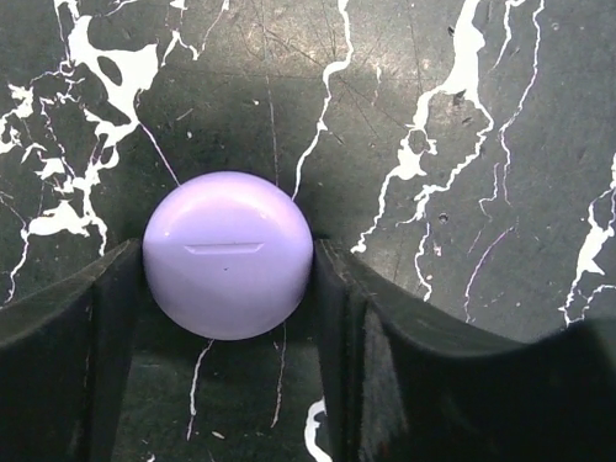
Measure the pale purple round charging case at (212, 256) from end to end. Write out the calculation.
Physical span ≈ 4.7 cm
Opposite edges: (144, 256), (312, 256)
Apparent span = 312 - 144 = 168 px
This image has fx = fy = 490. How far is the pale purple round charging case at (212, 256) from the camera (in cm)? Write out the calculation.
Depth = focal length · physical span / apparent span = 490 · 4.7 / 168 = 13.7 cm
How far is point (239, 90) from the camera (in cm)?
14.4
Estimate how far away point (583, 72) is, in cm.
14.1
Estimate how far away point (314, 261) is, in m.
0.138
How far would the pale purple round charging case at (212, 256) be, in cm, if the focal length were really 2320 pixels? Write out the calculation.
Depth = focal length · physical span / apparent span = 2320 · 4.7 / 168 = 64.9 cm
